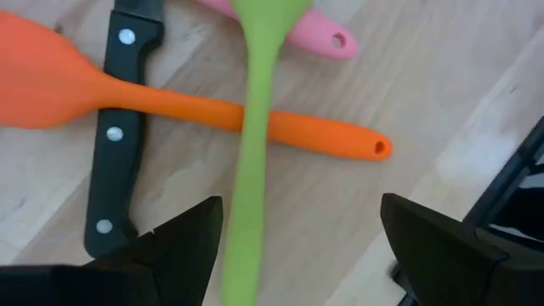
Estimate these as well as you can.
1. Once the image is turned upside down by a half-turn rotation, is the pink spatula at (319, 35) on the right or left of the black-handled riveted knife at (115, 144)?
Left.
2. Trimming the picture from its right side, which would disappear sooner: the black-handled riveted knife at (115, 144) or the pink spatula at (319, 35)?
The pink spatula.
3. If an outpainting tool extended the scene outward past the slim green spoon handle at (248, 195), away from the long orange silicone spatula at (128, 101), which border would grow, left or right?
Right.
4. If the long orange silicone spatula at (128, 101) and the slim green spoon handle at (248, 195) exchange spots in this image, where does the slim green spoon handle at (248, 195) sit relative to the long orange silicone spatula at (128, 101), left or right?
Left.
